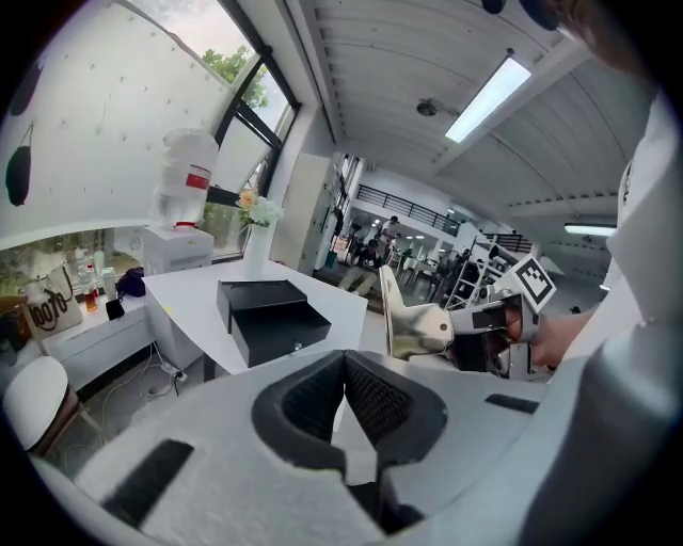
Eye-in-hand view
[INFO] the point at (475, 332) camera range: 15.0cm
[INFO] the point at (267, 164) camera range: 173.7cm
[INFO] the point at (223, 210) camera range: 159.7cm
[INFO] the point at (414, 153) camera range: 242.9cm
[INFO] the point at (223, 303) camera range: 35.9cm
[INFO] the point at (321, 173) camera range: 174.9cm
